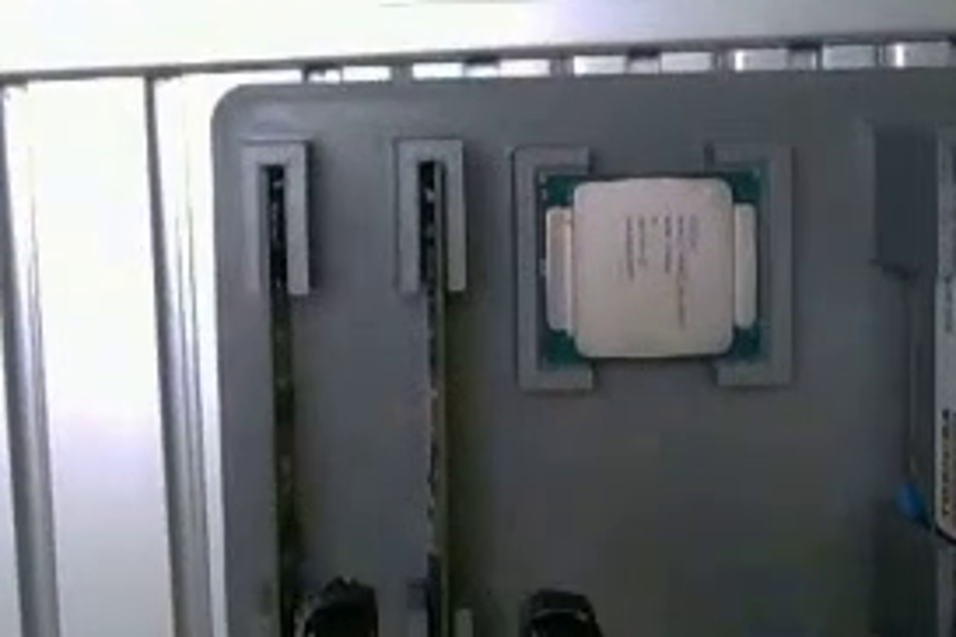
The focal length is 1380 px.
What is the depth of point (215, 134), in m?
0.338
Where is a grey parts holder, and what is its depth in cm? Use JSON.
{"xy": [698, 498], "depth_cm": 33.7}
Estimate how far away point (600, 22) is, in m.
0.339
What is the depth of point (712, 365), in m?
0.335
